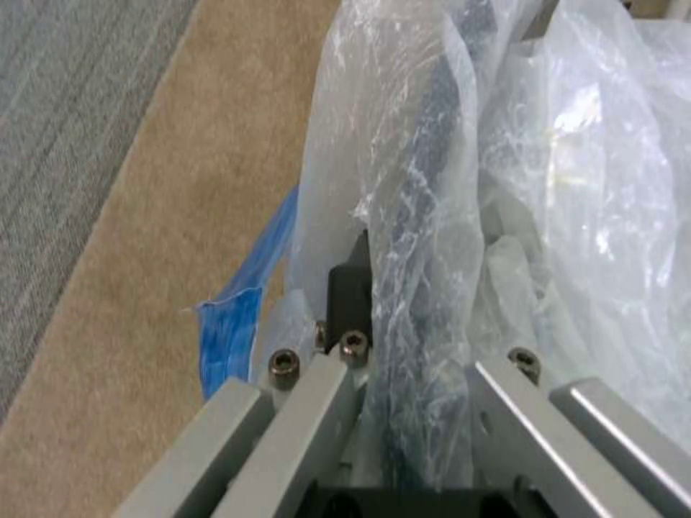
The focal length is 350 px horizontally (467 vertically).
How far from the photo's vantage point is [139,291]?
1.390 feet

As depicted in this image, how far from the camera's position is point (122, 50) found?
52.0 centimetres

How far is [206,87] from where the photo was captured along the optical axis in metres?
0.50

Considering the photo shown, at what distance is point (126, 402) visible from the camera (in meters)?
0.39

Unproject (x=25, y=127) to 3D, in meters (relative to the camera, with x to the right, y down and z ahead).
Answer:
(-0.441, -0.139, 0.482)

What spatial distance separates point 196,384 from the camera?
400mm

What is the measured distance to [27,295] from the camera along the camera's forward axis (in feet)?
1.38

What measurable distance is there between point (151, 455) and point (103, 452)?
5.2cm

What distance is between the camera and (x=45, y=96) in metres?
0.50

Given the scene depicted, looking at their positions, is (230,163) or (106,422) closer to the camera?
(106,422)

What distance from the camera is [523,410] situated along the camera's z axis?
75 millimetres

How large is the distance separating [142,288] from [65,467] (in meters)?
0.16

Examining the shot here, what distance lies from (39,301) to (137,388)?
0.498ft

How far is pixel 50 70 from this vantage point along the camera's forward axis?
0.51 metres

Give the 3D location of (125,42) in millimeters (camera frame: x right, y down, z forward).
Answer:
(-329, -247, 523)

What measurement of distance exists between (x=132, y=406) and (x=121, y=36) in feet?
1.35

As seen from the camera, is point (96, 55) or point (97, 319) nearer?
point (97, 319)

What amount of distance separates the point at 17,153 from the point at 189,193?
243mm

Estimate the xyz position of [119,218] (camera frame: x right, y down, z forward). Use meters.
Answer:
(-0.287, -0.042, 0.447)

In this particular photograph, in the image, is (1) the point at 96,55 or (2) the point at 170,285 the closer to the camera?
(2) the point at 170,285

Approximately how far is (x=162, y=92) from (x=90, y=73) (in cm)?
11.6
